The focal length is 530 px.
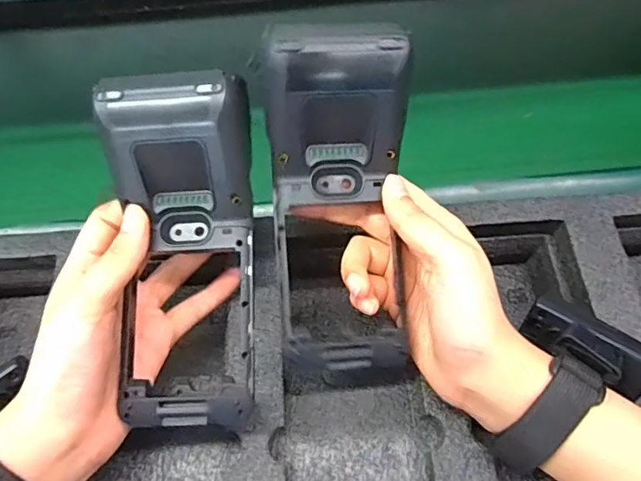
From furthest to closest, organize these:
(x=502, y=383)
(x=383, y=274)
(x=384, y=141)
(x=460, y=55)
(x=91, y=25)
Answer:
(x=460, y=55), (x=91, y=25), (x=383, y=274), (x=384, y=141), (x=502, y=383)

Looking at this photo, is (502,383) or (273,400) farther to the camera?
(273,400)

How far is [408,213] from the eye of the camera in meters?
0.280

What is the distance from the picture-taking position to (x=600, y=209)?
36.7 centimetres

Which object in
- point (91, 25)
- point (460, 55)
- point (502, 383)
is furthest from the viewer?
point (460, 55)

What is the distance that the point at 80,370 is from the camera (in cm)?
25.1

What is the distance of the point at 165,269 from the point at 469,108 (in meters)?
0.357

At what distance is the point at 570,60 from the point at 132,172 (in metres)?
0.661

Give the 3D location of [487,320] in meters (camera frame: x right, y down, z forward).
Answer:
(0.082, 0.039, 0.258)

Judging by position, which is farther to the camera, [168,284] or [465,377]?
[168,284]

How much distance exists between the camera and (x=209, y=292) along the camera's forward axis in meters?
0.329

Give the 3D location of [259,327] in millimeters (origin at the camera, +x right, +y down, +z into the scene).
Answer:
(-38, 54, 329)

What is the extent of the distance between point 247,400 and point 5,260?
20.9 centimetres

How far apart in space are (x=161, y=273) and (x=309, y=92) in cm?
14.9

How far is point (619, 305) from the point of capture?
33.3 cm

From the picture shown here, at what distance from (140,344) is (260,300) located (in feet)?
0.248

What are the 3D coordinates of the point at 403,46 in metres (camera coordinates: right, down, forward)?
(0.041, -0.094, 0.257)

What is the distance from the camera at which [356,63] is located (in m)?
0.256

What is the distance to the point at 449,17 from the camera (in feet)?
2.176

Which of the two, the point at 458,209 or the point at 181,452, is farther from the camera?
the point at 458,209

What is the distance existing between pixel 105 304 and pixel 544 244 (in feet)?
0.980

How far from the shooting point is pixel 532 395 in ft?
0.841

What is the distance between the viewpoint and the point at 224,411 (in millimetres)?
270
